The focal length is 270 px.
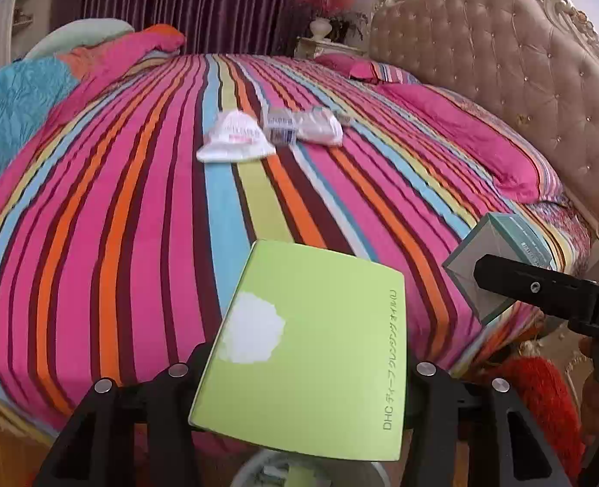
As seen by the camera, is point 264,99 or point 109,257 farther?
point 264,99

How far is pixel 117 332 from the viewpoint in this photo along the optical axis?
145 mm

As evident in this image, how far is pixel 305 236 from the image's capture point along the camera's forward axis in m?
0.230

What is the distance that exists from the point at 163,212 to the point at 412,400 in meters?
0.234

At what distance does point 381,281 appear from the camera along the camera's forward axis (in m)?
0.095

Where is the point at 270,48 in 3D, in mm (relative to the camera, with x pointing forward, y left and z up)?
(2233, 301, 2060)

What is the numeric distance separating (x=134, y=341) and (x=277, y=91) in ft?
2.006

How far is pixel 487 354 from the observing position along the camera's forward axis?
34.1 cm

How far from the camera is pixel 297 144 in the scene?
36.1 centimetres

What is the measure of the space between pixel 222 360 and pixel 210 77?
80.4 cm

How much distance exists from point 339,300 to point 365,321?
0.011 meters

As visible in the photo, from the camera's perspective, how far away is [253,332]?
0.250 feet

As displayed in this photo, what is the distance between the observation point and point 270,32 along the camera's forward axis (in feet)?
6.842

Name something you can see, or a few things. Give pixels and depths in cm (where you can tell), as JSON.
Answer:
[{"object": "lime green box", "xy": [306, 351], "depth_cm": 7.4}, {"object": "striped bed", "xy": [129, 235], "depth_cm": 19.6}, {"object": "red rug", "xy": [539, 390]}, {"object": "clear plastic bag", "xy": [319, 127]}, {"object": "tufted headboard", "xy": [518, 75]}, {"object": "small carton", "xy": [278, 127], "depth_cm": 33.1}]

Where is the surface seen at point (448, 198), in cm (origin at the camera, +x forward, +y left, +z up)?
(34.6, -22.1, 7.0)

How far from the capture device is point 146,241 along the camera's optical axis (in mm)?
195

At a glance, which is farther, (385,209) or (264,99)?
(264,99)

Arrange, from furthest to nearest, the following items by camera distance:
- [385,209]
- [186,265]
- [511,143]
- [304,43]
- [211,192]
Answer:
[304,43], [511,143], [385,209], [211,192], [186,265]
